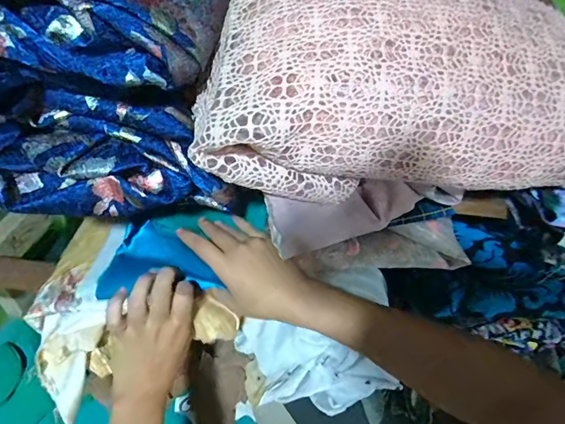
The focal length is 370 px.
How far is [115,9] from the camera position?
0.226 m

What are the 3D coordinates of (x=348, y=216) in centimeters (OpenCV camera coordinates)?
(5.7, 0.3, 33.1)

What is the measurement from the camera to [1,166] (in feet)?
0.961

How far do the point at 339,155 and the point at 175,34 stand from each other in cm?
14.0

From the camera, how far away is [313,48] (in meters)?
0.245

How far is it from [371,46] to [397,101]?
0.133 feet

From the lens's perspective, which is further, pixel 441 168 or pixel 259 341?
pixel 259 341

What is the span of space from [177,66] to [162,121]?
0.180 ft

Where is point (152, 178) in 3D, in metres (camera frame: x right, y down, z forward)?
(-0.120, -0.031, 0.336)

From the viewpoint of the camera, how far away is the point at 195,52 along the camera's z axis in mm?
261

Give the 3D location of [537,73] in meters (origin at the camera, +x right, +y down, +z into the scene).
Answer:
(0.176, -0.097, 0.263)

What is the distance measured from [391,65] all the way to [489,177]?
11.9cm

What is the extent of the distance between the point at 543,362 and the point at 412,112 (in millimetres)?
428

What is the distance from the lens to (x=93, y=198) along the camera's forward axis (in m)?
0.305

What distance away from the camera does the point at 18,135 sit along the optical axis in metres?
0.299

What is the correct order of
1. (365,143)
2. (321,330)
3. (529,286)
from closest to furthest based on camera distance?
(365,143) → (321,330) → (529,286)

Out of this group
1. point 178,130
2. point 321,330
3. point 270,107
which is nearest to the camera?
point 270,107

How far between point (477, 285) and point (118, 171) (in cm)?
40.4

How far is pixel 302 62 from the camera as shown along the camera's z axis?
0.791 ft

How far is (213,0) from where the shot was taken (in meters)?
0.277

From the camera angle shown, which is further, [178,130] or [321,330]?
[321,330]

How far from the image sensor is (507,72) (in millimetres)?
258

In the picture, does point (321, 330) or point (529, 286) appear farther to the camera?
point (529, 286)
